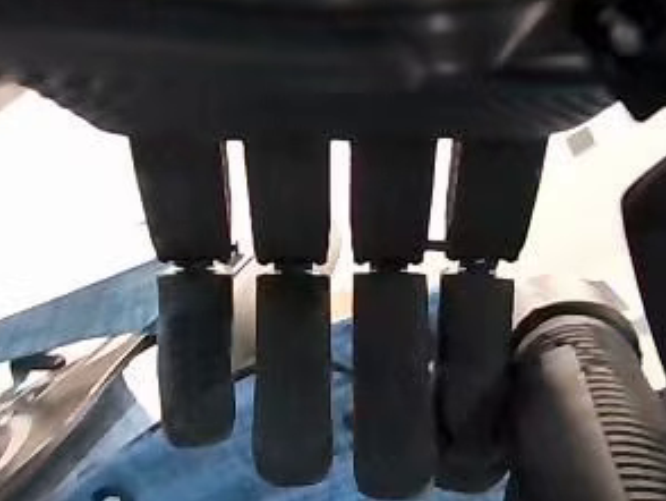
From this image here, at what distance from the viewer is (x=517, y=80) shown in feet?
0.262

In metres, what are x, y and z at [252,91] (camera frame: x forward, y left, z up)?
(0.080, 0.009, 0.017)

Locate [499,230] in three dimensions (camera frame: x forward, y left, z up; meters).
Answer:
(0.110, -0.026, 0.003)

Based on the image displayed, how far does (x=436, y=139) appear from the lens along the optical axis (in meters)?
0.102

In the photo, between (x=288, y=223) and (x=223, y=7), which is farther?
(x=288, y=223)

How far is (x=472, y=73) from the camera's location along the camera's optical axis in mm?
77

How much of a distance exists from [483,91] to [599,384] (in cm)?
4.1

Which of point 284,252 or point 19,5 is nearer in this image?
point 19,5

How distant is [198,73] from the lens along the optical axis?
7.5 centimetres

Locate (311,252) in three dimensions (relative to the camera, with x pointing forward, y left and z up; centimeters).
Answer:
(11.7, 0.4, -0.1)

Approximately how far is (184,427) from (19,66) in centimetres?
6.6

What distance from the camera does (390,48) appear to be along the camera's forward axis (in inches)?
2.75

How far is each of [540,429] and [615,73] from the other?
0.044 metres

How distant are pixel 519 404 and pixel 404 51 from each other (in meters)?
0.053

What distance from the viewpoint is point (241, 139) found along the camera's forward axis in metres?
0.100

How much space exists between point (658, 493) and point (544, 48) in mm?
49

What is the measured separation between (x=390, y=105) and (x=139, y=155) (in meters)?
0.042

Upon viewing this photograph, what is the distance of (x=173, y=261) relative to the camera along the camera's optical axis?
0.121 metres

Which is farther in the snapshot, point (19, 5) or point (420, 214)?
point (420, 214)

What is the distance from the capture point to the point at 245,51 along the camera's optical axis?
0.231 feet

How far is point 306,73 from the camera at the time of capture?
74mm
